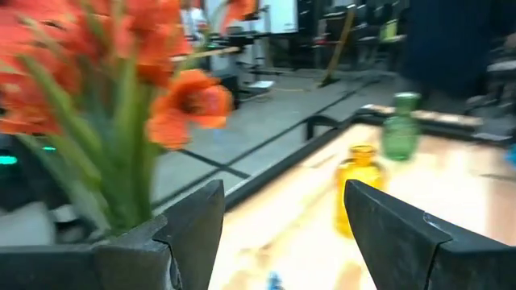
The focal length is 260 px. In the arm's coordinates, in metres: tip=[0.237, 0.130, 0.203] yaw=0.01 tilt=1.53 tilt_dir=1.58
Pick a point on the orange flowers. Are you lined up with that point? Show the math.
Orange flowers: pixel (121, 96)
Where the gripper would land if lowered straight down: below the picture
Error right in the picture ≈ -0.086 m
Error up in the picture ≈ 0.051 m
Picture right, in the arm's axes = (cos(yaw), sin(yaw)) = (cos(0.01), sin(0.01)) = (1.000, 0.010)
Picture up, in the arm's axes = (-sin(yaw), cos(yaw)) = (-0.010, 1.000)
Move = error right × picture right + error up × picture up = -0.086 × (1.000, 0.010) + 0.051 × (-0.010, 1.000) = (-0.087, 0.050) m
New position = tip + move = (0.237, 0.130) + (-0.087, 0.050) = (0.150, 0.180) m
Distance to move = √((-0.087)² + 0.050²) = 0.100 m
Lined up (within 0.02 m)? 0.100 ≥ 0.02, so no
